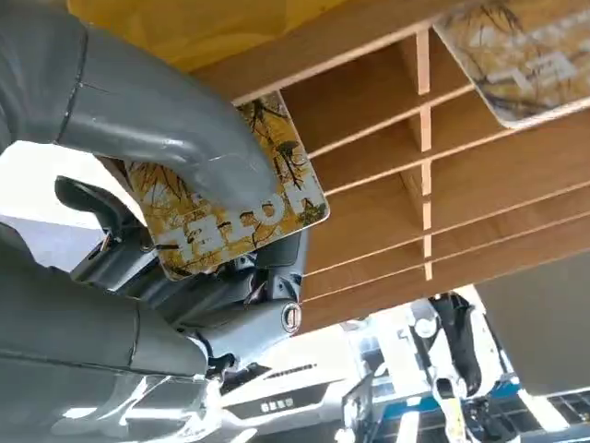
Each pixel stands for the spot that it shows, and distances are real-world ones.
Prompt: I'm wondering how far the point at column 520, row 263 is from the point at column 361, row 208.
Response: 10.2 cm

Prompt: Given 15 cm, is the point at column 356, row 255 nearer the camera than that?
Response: No

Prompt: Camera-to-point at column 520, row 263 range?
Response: 24.4 cm

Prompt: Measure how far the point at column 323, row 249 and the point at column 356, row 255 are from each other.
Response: 1.9 cm

